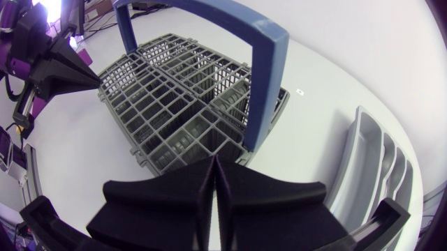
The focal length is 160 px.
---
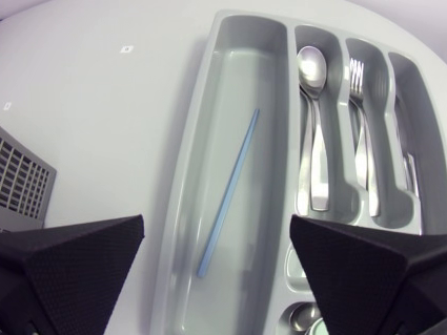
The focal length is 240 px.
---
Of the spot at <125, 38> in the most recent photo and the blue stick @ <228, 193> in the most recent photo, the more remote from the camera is the spot at <125, 38> in the most recent photo.
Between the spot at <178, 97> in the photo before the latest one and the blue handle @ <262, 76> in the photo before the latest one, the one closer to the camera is the blue handle @ <262, 76> in the photo before the latest one.
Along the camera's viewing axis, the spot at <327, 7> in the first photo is 32 cm out.
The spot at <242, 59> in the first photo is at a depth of 39 cm.
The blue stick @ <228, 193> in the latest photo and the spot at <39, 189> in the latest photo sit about 20 cm from each other.
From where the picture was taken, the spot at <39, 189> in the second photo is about 20 cm away.
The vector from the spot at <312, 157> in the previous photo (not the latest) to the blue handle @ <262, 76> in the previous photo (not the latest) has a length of 23 cm.
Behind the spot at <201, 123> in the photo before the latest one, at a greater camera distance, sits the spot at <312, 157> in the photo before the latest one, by 9 cm.
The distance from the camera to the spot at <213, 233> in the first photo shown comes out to 17 cm.
